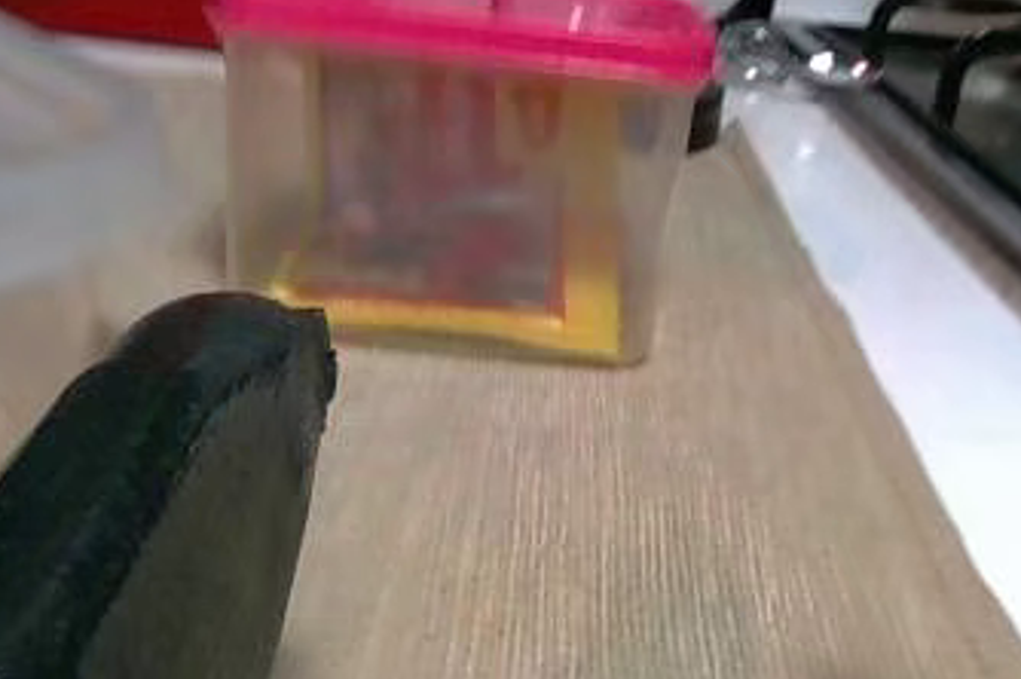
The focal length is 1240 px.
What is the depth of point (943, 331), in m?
0.253
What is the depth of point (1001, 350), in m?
0.247
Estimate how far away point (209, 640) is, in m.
0.073
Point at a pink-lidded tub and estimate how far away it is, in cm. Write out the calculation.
Location: (466, 154)
Edges: (226, 127), (672, 179)
Apparent size = √((672 − 226)² + (179 − 127)²) = 449 px
Actual size ≈ 8.8 cm
Depth = focal length × actual size / apparent size = 1240 × 8.8 / 449 = 24.3 cm
